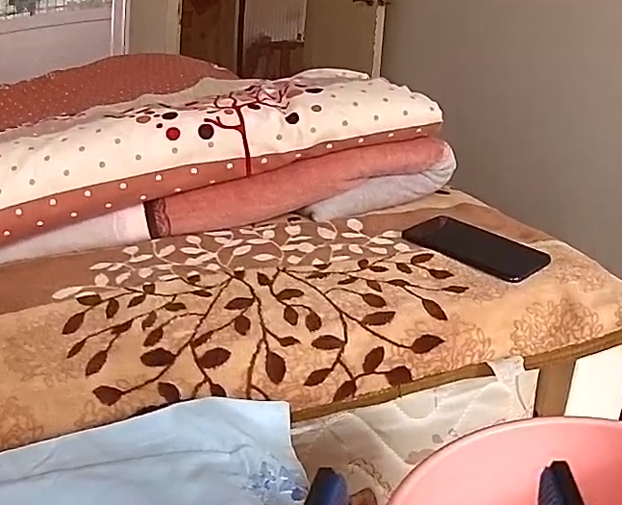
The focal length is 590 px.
- Need depth of the spot at pixel (176, 427) from the camera.
A: 0.36 m B: 0.65 m C: 0.20 m D: 1.16 m
- A
- What is the depth value of the spot at pixel (390, 18)?
A: 0.66 m B: 1.29 m C: 4.98 m D: 2.54 m
- D
- What's nearer the camera in this picture, the spot at pixel (402, 5) or the spot at pixel (235, 492)?
A: the spot at pixel (235, 492) B: the spot at pixel (402, 5)
- A
- So which is further, the spot at pixel (98, 473) or the spot at pixel (534, 182)?
A: the spot at pixel (98, 473) B: the spot at pixel (534, 182)
- B
- What's the distance from my viewpoint to the spot at pixel (70, 91)?
A: 1.36 m B: 0.63 m
- A
- Estimate, in the real 3D scene, the distance from the spot at pixel (390, 18) to the spot at pixel (402, 5).
A: 0.05 m B: 0.08 m C: 0.11 m
- C
- What's the length of the vector from the spot at pixel (534, 182) to the spot at pixel (98, 473)?
A: 1.71 m B: 0.92 m
- A
- If you stretched a string from the spot at pixel (70, 91) straight to the spot at pixel (176, 427), how long would it be?
A: 0.87 m B: 0.61 m C: 1.77 m D: 1.24 m
- D
